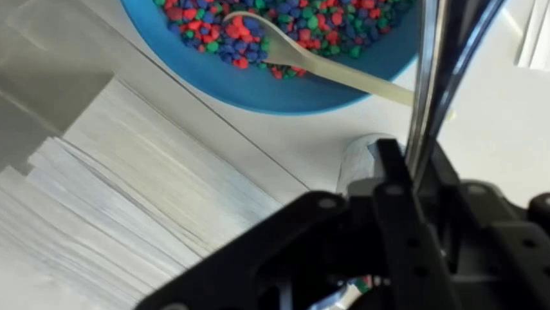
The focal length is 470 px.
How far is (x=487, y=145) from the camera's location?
361 mm

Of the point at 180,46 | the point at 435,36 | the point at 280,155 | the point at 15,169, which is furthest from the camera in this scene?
the point at 280,155

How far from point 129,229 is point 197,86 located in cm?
8.9

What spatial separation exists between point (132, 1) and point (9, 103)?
0.190 metres

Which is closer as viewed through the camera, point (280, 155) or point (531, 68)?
point (531, 68)

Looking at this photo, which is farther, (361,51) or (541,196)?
(361,51)

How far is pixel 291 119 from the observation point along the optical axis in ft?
1.217

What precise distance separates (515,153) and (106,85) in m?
0.317

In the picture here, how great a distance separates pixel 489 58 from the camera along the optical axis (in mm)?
316

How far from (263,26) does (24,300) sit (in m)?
0.181

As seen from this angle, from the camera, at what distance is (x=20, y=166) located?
0.806 ft

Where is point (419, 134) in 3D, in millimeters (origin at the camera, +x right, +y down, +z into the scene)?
(42, -6, 133)

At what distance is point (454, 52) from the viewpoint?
0.113m

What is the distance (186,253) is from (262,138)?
12.4 cm

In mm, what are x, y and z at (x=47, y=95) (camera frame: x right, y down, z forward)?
(-176, -47, 385)

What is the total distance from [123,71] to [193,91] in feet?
0.174

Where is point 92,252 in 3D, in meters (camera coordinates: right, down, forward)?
(-0.090, 0.048, 0.248)

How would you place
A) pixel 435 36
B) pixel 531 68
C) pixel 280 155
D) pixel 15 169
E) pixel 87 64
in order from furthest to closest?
pixel 280 155 > pixel 87 64 > pixel 531 68 > pixel 15 169 > pixel 435 36

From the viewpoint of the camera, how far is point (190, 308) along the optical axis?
8.9 cm

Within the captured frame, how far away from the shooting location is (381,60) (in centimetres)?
27.3

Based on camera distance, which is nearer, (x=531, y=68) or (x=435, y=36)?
(x=435, y=36)

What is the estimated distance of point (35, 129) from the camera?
39.7 cm

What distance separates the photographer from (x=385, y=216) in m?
0.110
